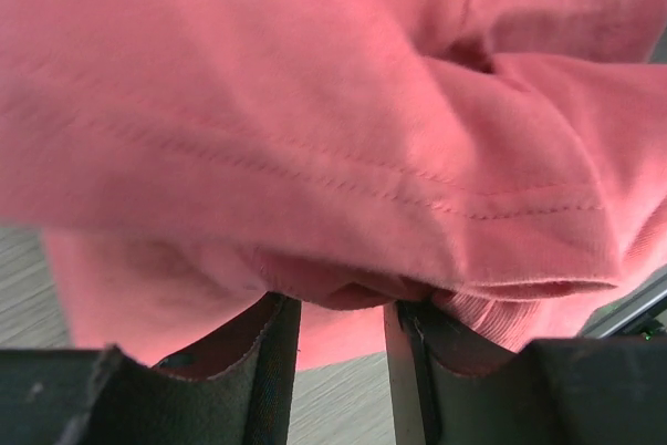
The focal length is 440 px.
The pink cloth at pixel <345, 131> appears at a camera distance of 92 millimeters.
